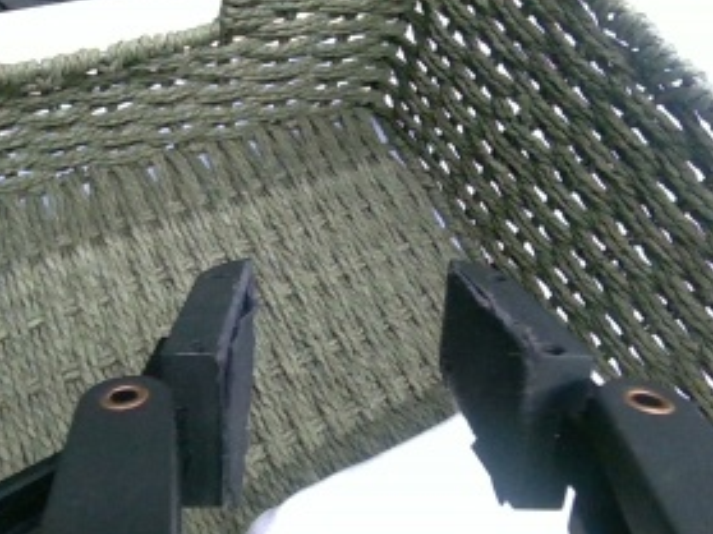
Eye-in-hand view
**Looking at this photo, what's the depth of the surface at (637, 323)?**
195 mm

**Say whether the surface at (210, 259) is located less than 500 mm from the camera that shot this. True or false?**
true

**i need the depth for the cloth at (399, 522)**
171 mm

